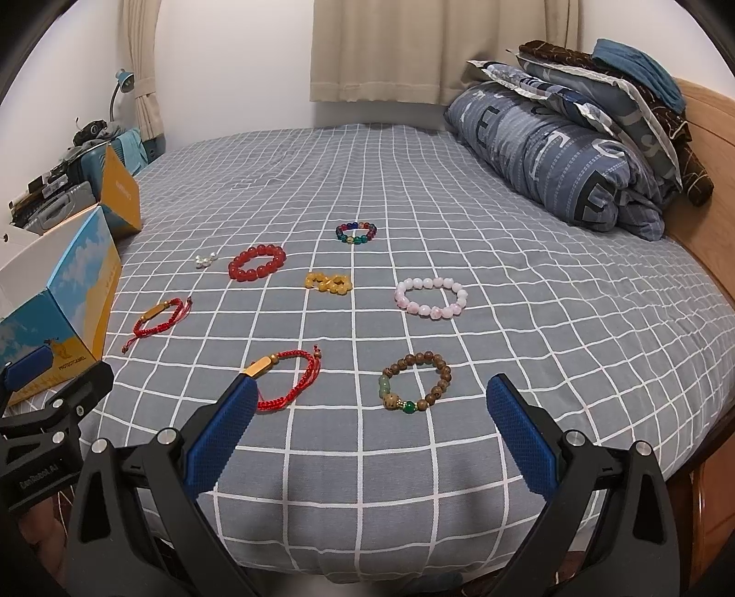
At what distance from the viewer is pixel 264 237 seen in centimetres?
39.7

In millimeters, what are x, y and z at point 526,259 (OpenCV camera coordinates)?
(216, -56, 362)

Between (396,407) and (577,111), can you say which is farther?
(577,111)

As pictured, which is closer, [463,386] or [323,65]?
[463,386]

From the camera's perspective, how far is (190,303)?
0.276 meters

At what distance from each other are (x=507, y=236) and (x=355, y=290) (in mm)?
271

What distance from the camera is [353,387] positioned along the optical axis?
21.1cm

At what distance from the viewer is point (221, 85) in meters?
0.876

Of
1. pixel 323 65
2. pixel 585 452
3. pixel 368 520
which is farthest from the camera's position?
pixel 323 65

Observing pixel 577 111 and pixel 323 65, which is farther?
pixel 323 65

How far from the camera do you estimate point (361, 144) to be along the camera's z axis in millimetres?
921

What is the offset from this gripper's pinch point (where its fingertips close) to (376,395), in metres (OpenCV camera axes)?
(-0.001, 0.037, 0.078)

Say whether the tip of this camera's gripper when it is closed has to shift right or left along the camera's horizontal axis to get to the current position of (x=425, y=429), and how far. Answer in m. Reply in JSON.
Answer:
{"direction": "right", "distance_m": 0.034}

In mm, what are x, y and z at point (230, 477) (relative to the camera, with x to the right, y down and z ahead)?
(-97, 119, 143)

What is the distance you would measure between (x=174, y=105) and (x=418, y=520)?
65.85 inches

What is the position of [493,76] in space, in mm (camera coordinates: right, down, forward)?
(406, -770, 690)

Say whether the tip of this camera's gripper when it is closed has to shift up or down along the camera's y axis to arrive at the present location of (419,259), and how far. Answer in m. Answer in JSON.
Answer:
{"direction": "up", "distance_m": 0.088}

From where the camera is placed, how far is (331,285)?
0.304 m

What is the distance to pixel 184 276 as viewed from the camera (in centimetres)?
31.5

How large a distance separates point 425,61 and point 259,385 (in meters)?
1.169

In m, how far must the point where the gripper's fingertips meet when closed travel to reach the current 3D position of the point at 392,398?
0.075

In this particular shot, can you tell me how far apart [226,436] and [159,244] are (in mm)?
485

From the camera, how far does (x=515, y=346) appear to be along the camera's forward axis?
0.248 metres

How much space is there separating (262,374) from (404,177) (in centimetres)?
63.5

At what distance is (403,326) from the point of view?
26.8cm

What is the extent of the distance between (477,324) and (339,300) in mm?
143

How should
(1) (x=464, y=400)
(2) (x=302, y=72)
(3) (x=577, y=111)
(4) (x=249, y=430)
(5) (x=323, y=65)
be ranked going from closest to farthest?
(4) (x=249, y=430) < (1) (x=464, y=400) < (3) (x=577, y=111) < (5) (x=323, y=65) < (2) (x=302, y=72)
